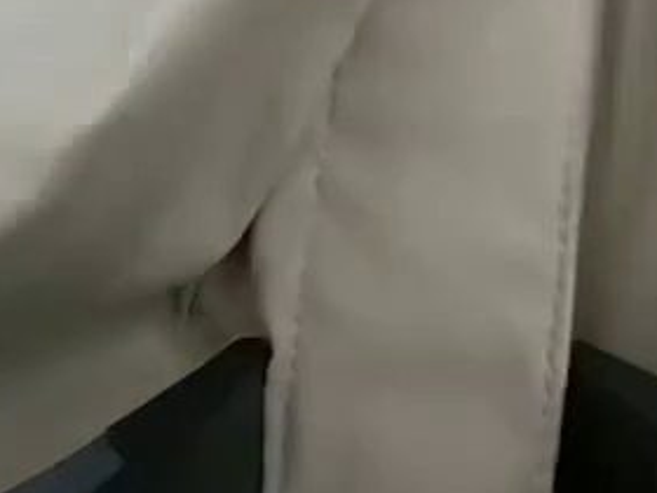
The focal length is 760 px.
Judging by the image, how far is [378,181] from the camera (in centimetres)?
10.6

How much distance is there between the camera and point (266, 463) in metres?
0.098

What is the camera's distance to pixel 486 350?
0.097 metres

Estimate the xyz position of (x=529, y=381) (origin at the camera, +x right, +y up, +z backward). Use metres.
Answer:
(0.025, -0.017, -0.095)

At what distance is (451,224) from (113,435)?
0.051 m

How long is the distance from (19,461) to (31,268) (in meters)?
0.031

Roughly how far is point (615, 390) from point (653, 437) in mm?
10

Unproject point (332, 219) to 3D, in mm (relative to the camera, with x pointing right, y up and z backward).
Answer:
(0, 4, -106)

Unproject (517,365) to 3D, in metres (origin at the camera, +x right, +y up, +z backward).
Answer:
(0.024, -0.015, -0.096)

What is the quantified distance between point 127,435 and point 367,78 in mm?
62

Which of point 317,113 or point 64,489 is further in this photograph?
point 317,113

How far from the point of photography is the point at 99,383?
11.4 centimetres

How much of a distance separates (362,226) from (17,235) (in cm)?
4.7

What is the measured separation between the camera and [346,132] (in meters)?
0.110

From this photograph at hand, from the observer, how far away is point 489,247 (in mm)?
100

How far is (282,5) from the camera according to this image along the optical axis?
10.3 centimetres

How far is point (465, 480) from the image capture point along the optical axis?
0.313ft

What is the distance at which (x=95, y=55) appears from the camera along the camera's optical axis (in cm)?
10.6

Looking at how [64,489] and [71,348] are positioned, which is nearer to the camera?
[64,489]

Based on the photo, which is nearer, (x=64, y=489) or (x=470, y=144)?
(x=64, y=489)

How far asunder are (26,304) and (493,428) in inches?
2.64
